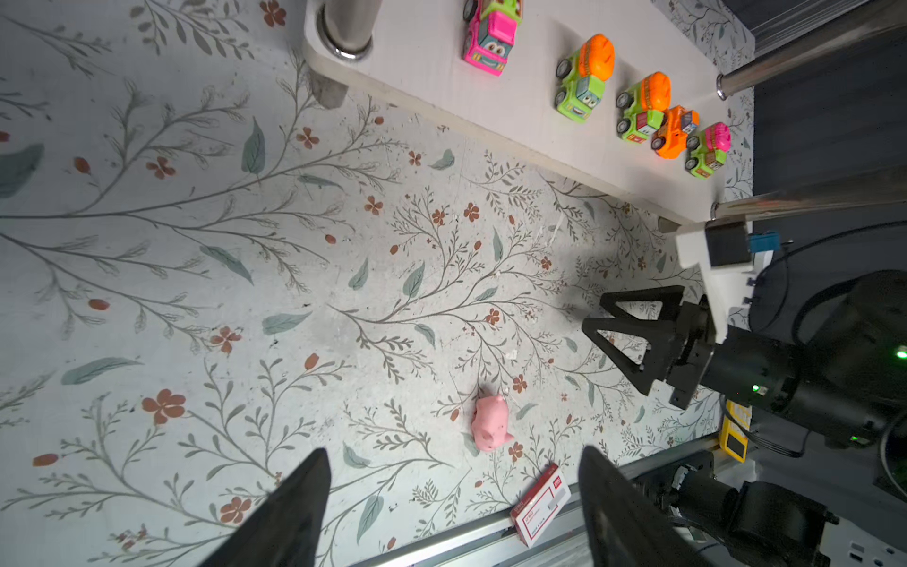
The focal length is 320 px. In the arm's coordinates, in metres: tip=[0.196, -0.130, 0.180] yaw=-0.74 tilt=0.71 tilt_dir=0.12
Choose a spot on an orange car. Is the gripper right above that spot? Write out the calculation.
Orange car: at (681, 121)
Where the gripper would land: (341, 367)
Offset right in the image ~ 0.303 m
Offset up in the image ~ 0.213 m
Image right, in the arm's axes = (cos(yaw), sin(yaw)) = (cos(-0.74), sin(-0.74)) = (0.738, -0.674)
Image up, in the arm's axes = (-sin(yaw), cos(yaw)) = (0.674, 0.738)
Move = offset right * image right + offset up * image up = 0.303 * (0.738, -0.674) + 0.213 * (0.674, 0.738) = (0.367, -0.047) m
New position = tip + move = (0.196, -0.130) + (0.367, -0.047) = (0.563, -0.177) m
Distance to move = sqrt(0.367**2 + (-0.047)**2) = 0.370 m
Lined up (within 0.02 m)? 0.370 >= 0.02, so no
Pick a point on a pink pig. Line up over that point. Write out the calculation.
Pink pig: at (492, 412)
Where the gripper would land: (341, 367)
Offset right in the image ~ 0.125 m
Offset up in the image ~ -0.045 m
Image right, in the arm's axes = (cos(yaw), sin(yaw)) = (cos(-0.74), sin(-0.74)) = (0.738, -0.674)
Image up, in the arm's axes = (-sin(yaw), cos(yaw)) = (0.674, 0.738)
Move = offset right * image right + offset up * image up = 0.125 * (0.738, -0.674) + (-0.045) * (0.674, 0.738) = (0.062, -0.117) m
New position = tip + move = (0.196, -0.130) + (0.062, -0.117) = (0.258, -0.247) m
Distance to move = sqrt(0.062**2 + (-0.117)**2) = 0.132 m
Lined up before moving (within 0.02 m)? 0.132 >= 0.02, so no
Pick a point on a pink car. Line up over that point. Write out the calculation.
Pink car: at (492, 32)
Where the gripper would land: (341, 367)
Offset right in the image ~ 0.069 m
Offset up in the image ~ 0.203 m
Image right, in the arm's axes = (cos(yaw), sin(yaw)) = (cos(-0.74), sin(-0.74)) = (0.738, -0.674)
Image up, in the arm's axes = (-sin(yaw), cos(yaw)) = (0.674, 0.738)
Move = offset right * image right + offset up * image up = 0.069 * (0.738, -0.674) + 0.203 * (0.674, 0.738) = (0.188, 0.103) m
New position = tip + move = (0.196, -0.130) + (0.188, 0.103) = (0.384, -0.027) m
Distance to move = sqrt(0.188**2 + 0.103**2) = 0.214 m
Lined up before moving (within 0.02 m)? 0.214 >= 0.02, so no
